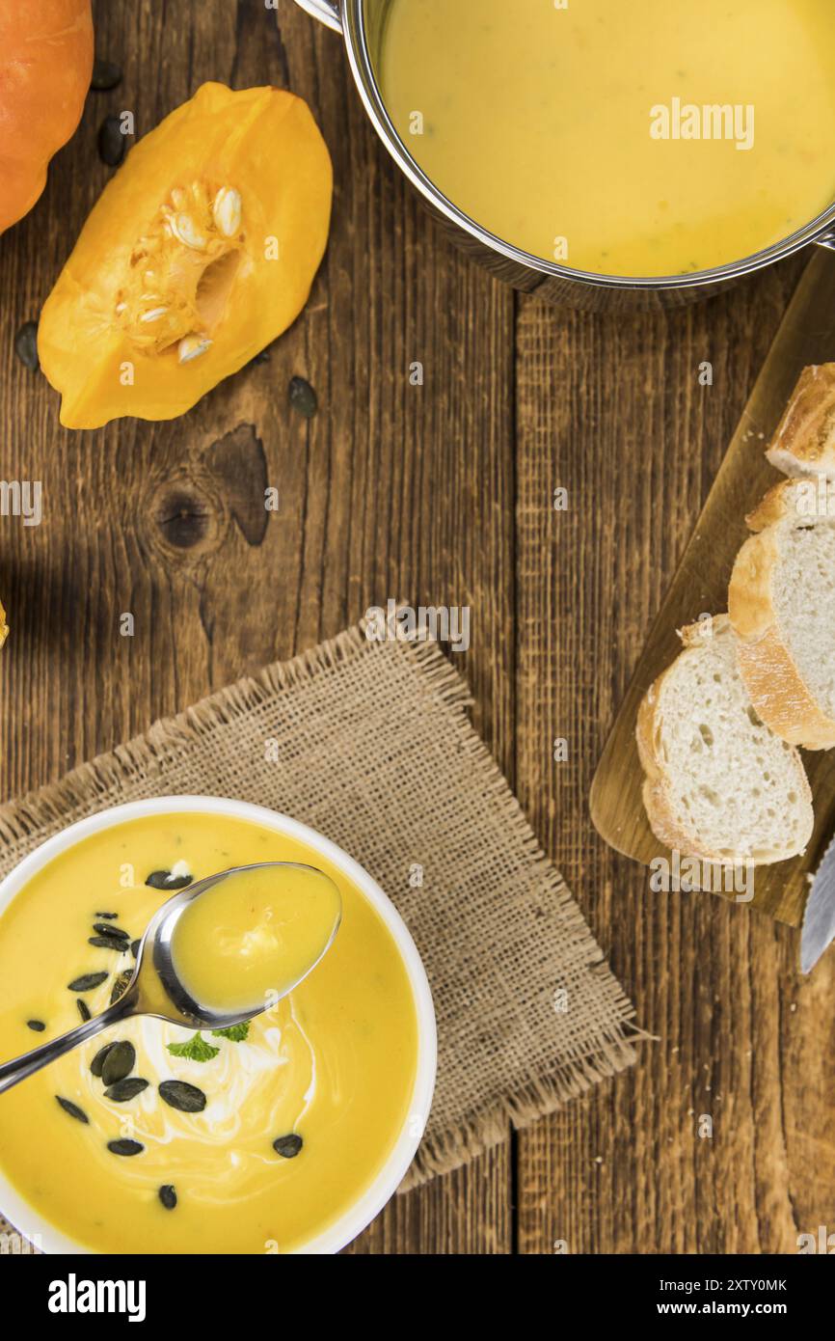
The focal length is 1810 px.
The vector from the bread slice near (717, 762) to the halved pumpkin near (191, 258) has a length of 0.243 m.
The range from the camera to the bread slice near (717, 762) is 0.620 m.
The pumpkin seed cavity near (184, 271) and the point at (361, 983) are 0.234 m apart.
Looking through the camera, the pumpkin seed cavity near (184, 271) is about 0.582 m away.
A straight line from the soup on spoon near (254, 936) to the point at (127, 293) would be 0.210 m long.
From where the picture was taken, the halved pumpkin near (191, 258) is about 0.582 m away.
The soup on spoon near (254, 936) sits 0.559 m from the camera.
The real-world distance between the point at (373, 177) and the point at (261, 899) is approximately 0.251 m.
